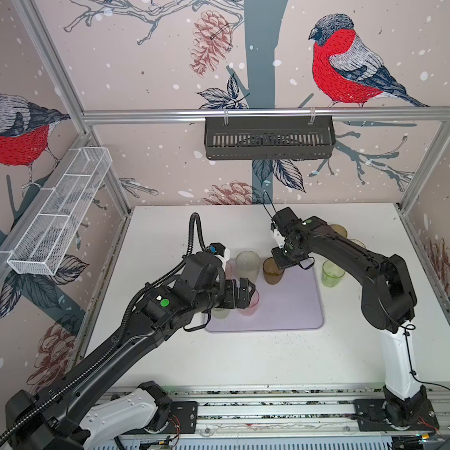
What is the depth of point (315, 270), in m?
1.027
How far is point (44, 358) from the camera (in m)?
0.798
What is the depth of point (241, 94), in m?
0.925
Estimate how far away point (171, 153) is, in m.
1.083
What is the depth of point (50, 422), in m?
0.383
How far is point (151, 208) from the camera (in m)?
1.250
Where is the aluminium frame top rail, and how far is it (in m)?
(87, 112), 0.937 m
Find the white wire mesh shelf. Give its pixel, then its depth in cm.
(40, 249), 71.0 cm
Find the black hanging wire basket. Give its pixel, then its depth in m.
(225, 140), 0.947 m
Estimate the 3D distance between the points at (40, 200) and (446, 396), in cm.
108.8
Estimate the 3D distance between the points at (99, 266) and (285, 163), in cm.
80.4
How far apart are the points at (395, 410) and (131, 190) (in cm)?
113.7
